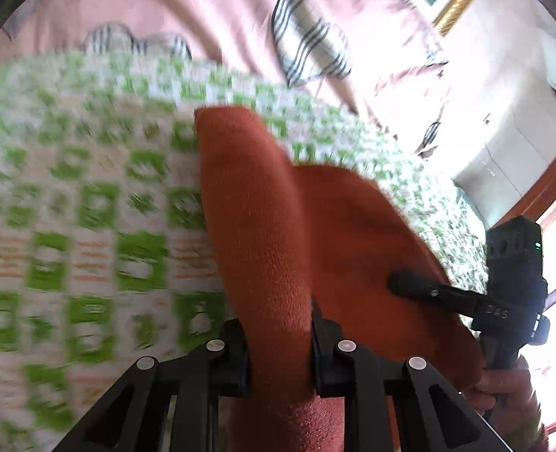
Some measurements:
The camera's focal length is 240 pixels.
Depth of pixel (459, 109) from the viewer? Around 573mm.
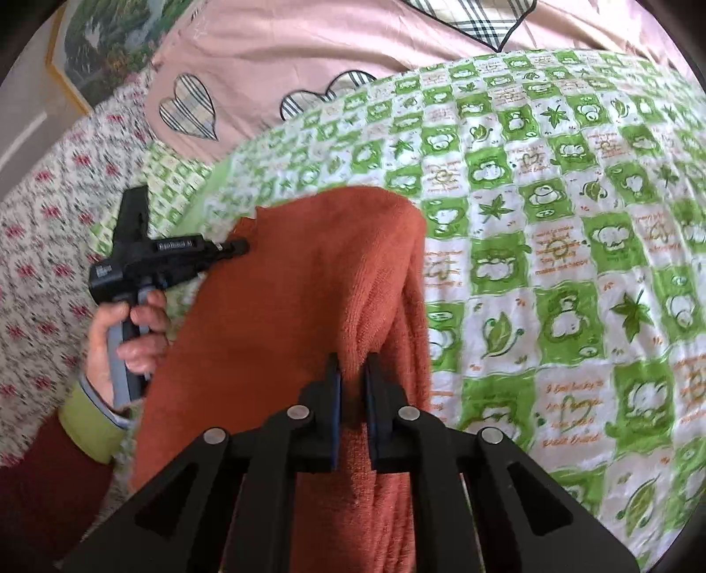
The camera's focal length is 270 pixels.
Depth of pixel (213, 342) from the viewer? Around 171mm.
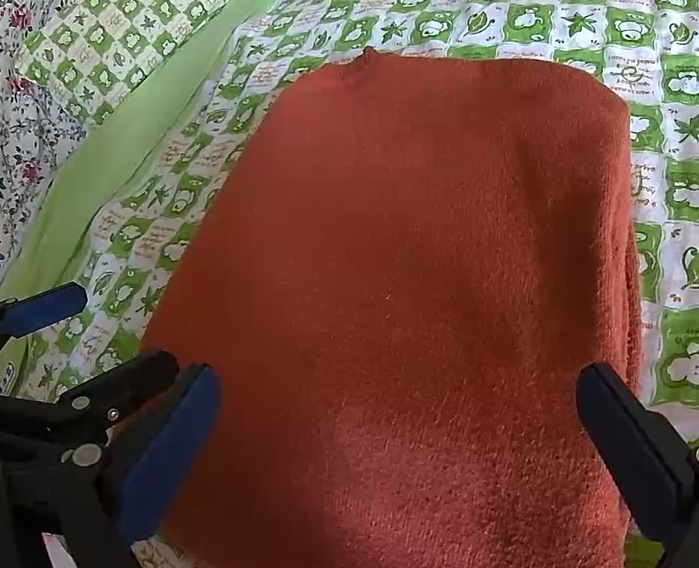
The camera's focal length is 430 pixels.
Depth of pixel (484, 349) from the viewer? Around 141mm.
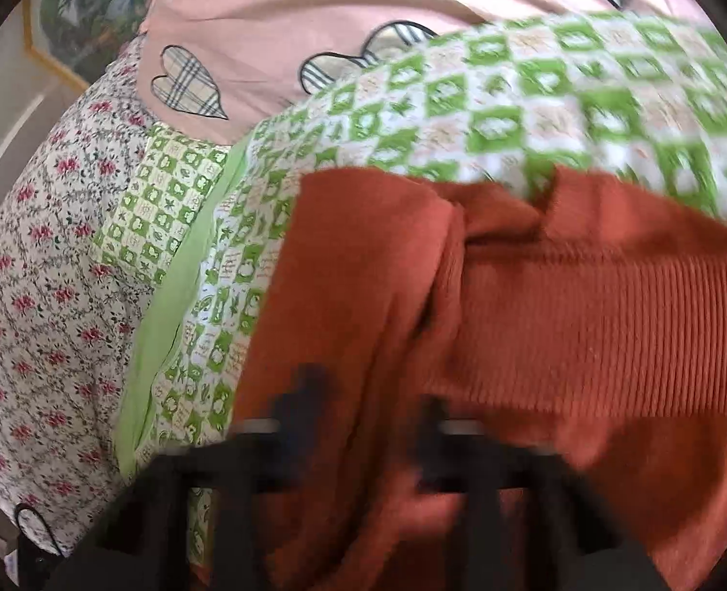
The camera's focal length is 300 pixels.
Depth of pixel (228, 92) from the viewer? Around 365mm.
